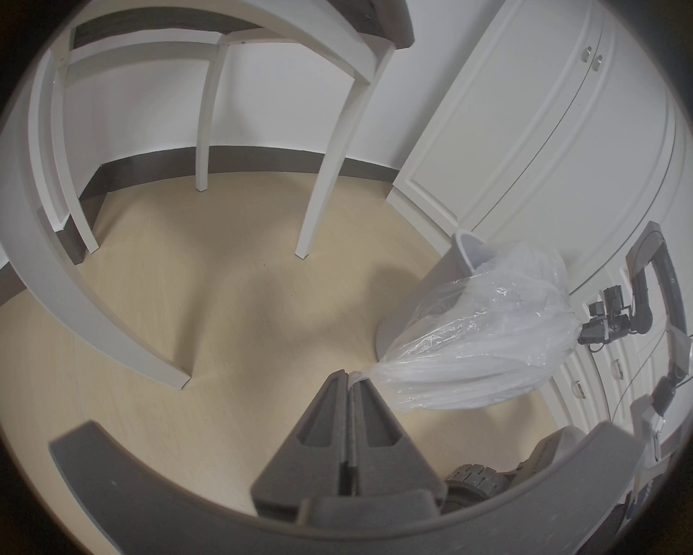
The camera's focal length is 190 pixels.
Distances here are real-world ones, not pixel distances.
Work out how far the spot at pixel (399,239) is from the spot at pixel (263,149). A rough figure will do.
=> My estimate is 23 inches.
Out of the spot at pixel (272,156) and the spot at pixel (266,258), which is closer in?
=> Looks like the spot at pixel (266,258).
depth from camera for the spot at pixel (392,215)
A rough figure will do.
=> About 30 inches from the camera.
